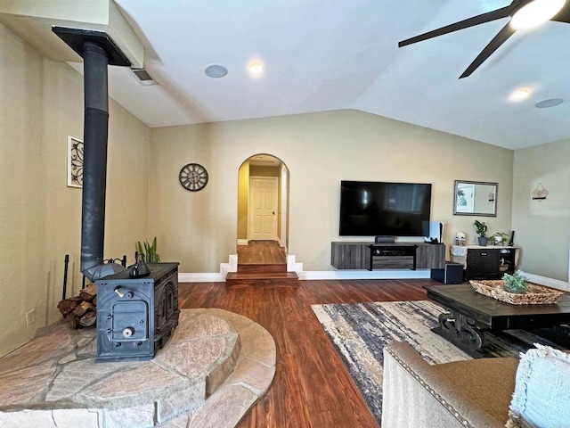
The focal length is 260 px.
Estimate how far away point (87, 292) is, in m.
2.48
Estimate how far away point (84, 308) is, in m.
2.34
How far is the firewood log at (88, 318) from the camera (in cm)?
233.2
